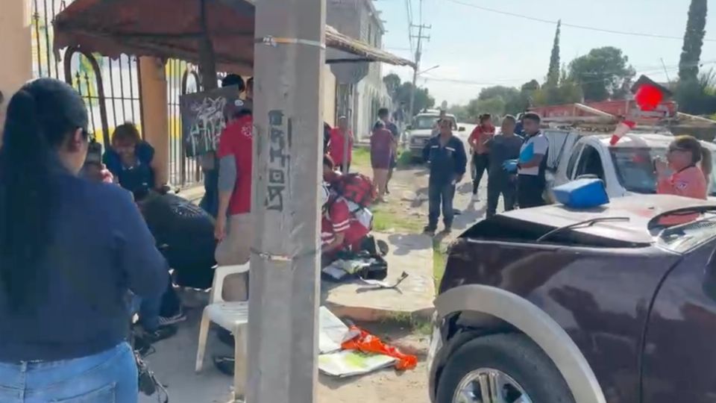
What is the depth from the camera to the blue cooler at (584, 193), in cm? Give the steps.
Edge pixels: (554, 197), (605, 187)
Physical size across the line of sight ≈ 29.0 cm
Apparent size = √((605 − 554)² + (197 − 187)²) = 52 px
Focal length ≈ 690 px
Depth = focal length × physical size / apparent size = 690 × 29.0 / 52 = 384.8 cm
